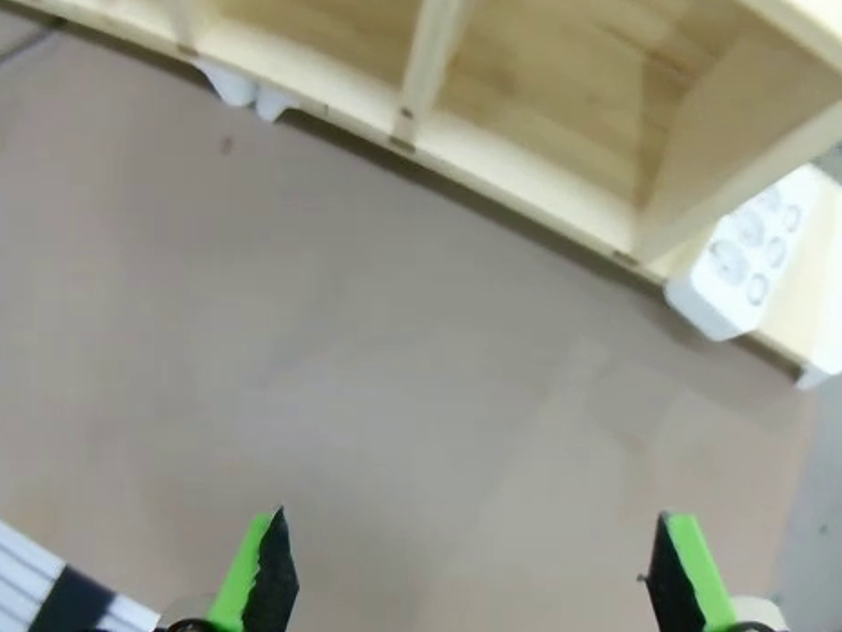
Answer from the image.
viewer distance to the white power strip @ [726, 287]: 47 cm
